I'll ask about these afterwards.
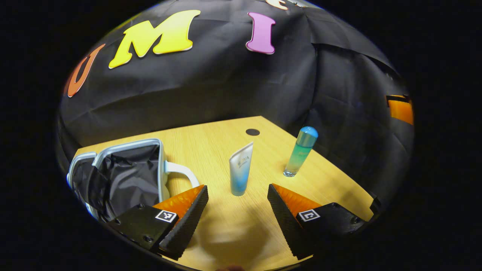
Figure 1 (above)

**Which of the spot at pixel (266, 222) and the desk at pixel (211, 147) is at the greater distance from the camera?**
the desk at pixel (211, 147)

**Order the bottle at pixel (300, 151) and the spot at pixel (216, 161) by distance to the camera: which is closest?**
the bottle at pixel (300, 151)

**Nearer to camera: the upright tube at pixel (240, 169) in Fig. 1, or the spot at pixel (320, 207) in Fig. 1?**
the spot at pixel (320, 207) in Fig. 1

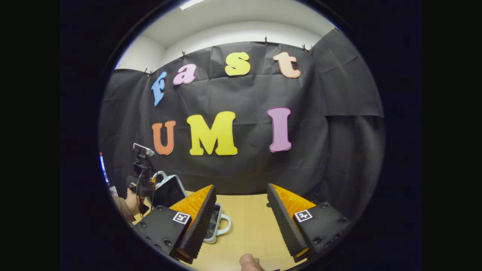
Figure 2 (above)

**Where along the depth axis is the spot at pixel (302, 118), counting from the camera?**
738 mm

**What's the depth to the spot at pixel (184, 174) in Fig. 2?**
871 mm

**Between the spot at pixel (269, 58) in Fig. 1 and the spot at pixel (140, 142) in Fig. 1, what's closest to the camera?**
the spot at pixel (140, 142) in Fig. 1

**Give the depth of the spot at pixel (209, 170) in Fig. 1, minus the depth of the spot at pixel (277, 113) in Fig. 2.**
-445 mm

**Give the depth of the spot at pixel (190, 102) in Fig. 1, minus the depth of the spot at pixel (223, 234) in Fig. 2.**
-85 mm

